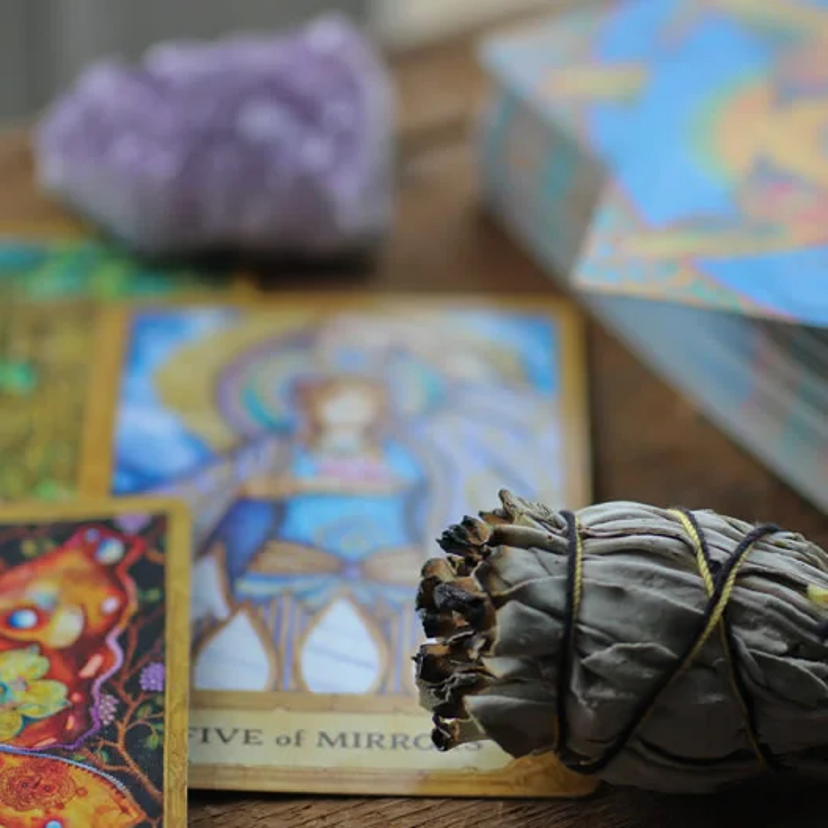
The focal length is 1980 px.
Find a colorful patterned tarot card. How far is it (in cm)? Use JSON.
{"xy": [338, 511], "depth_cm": 26.6}
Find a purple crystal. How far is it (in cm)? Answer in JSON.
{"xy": [230, 145], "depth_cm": 29.7}
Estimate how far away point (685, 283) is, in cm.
25.6
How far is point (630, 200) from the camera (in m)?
0.274
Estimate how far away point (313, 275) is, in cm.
30.7
